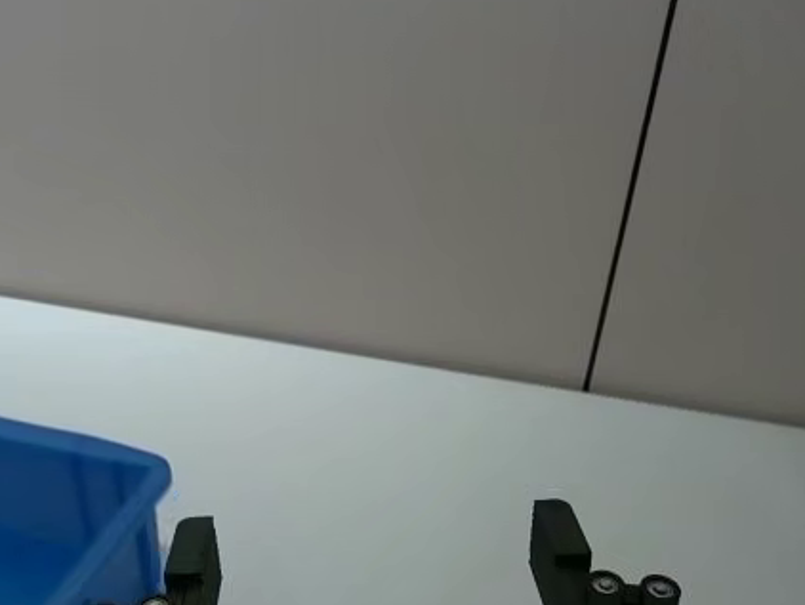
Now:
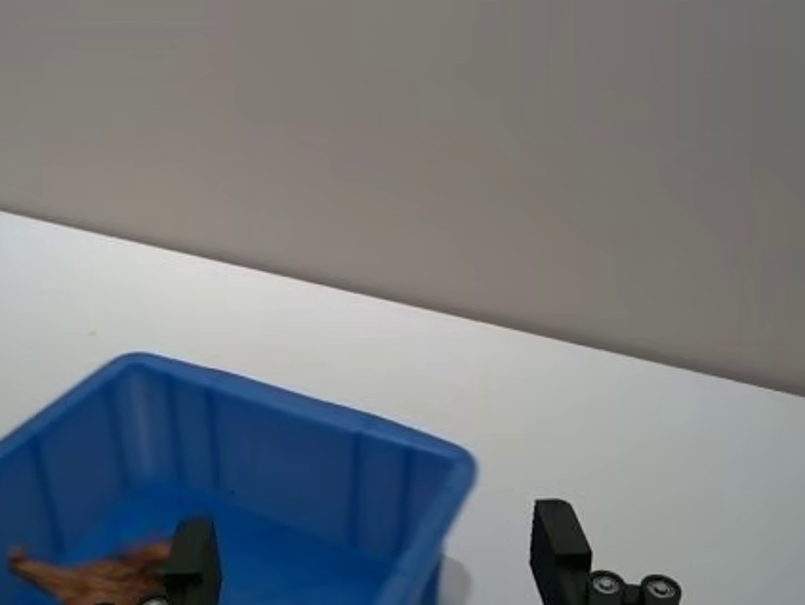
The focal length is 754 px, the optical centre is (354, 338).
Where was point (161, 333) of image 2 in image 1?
out of view
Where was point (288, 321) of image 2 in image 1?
[65, 352]
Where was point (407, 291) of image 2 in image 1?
[180, 314]
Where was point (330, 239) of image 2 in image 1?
[106, 272]
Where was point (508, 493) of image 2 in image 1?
[243, 491]
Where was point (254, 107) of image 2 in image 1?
[18, 154]
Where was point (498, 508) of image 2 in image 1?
[232, 505]
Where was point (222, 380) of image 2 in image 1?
out of view
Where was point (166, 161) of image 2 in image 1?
out of view
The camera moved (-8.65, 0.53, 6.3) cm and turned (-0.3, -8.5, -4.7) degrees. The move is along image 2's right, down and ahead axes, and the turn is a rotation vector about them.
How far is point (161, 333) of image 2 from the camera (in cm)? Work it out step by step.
Same point in image 1: out of view, so can't triangulate
Estimated depth ≈ 51.3 cm
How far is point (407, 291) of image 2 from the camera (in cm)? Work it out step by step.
Same point in image 1: (180, 314)
Lens distortion: small
Without the rotation = (180, 314) rotated by (0.3, 8.5, 4.7) degrees = (297, 301)
Shift in x = 297 - 407 = -110 px
Pixels from centre = 297 - 354 = -57 px
Depth = (focal length · move right - pixels from centre · move ahead) / shift = (754 · (-8.65) - (-57) · 6.3) / (-110) = (-6522.1 - (-359.1)) / (-110) = -6163 / (-110) = 56.0 cm
